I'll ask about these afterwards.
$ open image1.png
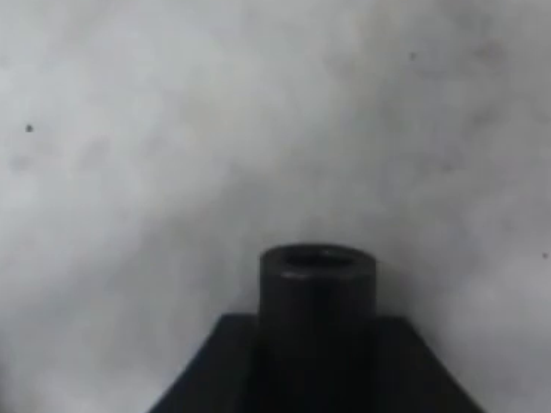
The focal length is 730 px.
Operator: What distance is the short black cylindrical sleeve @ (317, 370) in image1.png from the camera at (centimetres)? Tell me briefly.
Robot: Estimated at 10.4 centimeters.
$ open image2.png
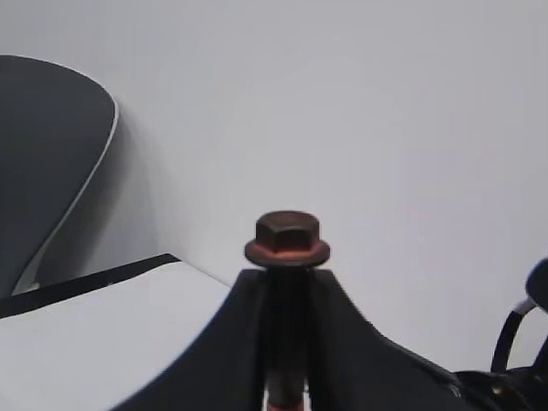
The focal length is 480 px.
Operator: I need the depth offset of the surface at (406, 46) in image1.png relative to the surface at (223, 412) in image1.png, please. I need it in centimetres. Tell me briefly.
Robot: The surface at (406, 46) in image1.png is farther by 2.9 centimeters.
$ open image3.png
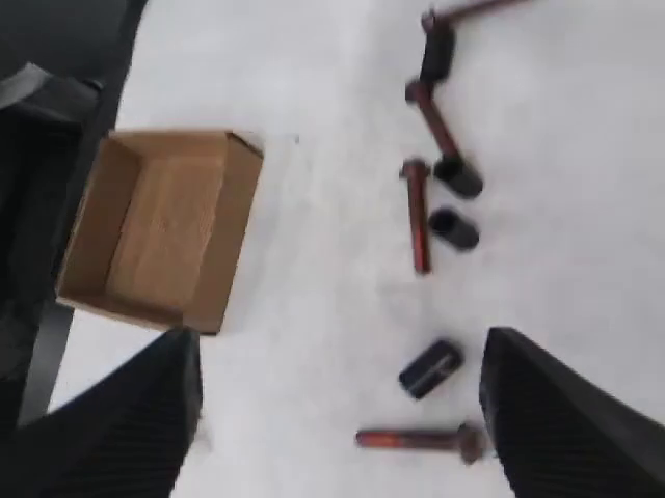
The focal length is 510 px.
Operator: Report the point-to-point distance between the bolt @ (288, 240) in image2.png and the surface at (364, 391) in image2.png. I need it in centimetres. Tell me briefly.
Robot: Around 4.4 centimeters.
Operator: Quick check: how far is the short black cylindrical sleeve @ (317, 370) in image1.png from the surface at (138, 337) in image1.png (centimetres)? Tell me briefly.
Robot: I get 3.6 centimeters.
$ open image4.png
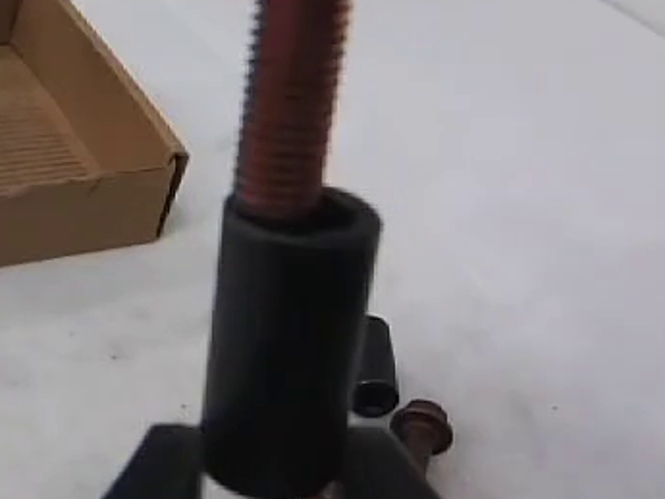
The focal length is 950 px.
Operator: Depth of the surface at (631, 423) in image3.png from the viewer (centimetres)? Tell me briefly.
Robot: I'd say 7.9 centimeters.
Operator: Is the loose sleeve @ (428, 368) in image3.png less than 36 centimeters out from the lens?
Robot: yes
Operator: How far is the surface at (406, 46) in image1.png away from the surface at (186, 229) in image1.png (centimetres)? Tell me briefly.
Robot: About 4.7 centimeters.
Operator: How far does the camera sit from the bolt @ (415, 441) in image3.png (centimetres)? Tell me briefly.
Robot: 27.5 centimeters or so.
